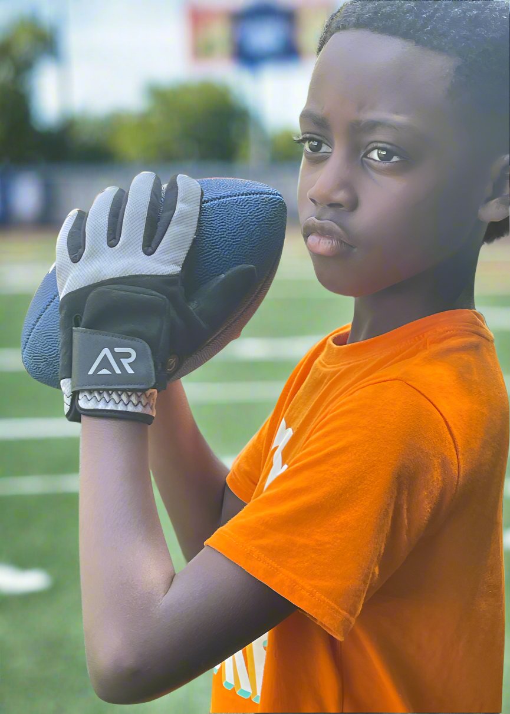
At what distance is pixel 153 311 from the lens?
92 cm

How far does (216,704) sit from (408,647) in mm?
338

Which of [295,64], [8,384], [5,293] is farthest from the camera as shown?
[295,64]

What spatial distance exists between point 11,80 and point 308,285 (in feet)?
64.4

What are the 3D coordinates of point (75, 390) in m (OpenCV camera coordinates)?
(-0.20, 0.04, 0.93)

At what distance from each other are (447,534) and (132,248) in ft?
1.48

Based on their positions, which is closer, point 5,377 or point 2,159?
point 5,377

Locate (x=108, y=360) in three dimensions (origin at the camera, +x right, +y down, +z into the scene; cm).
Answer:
(-16, 0, 91)

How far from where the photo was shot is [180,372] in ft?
3.47

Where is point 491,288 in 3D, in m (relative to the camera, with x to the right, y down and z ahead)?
(2.99, -0.86, 10.54)

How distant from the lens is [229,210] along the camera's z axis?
1.06 meters

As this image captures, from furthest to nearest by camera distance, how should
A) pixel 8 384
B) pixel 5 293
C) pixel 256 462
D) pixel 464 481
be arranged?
pixel 5 293 > pixel 8 384 > pixel 256 462 > pixel 464 481

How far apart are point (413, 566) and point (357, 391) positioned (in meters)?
0.19

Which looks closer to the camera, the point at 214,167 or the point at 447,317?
the point at 447,317

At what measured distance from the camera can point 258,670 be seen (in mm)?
1020

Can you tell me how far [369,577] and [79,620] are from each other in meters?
2.05

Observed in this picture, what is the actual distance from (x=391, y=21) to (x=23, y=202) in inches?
749

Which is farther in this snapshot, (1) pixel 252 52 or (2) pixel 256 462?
(1) pixel 252 52

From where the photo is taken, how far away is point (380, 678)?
2.88 feet

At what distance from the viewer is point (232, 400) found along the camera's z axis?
5352 mm

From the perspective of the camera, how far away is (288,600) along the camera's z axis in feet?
2.65

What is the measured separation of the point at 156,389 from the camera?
92 cm

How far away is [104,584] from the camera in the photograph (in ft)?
2.73
